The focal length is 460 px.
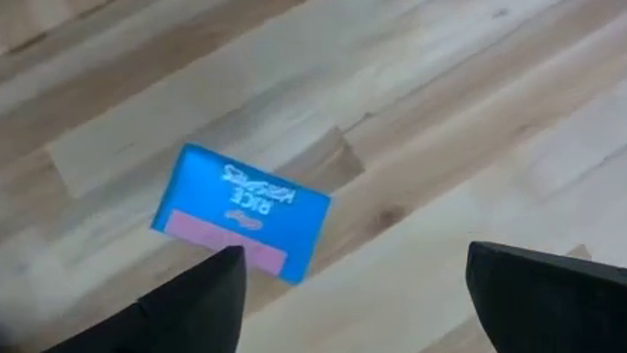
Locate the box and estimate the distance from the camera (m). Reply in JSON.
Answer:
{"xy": [242, 212], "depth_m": 0.208}

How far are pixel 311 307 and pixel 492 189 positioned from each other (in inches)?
6.53

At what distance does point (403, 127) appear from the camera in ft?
1.149

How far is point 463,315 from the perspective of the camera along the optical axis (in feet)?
1.139

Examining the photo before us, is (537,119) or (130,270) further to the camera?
(537,119)

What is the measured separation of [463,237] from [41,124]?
0.320 m

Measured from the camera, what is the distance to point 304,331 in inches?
13.14

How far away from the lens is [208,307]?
8.0cm

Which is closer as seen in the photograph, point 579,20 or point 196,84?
point 196,84

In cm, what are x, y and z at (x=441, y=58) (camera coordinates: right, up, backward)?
(9.9, 9.1, -35.6)

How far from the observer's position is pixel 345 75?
1.140 ft

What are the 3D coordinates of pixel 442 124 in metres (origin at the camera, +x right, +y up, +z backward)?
(0.100, 0.040, -0.354)

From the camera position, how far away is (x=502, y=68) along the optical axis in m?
0.361

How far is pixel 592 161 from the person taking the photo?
1.199ft

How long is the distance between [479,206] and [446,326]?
0.095m

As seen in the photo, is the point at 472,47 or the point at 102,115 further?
the point at 472,47

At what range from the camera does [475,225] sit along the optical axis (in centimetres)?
35.2

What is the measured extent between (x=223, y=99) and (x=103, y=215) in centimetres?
11.9
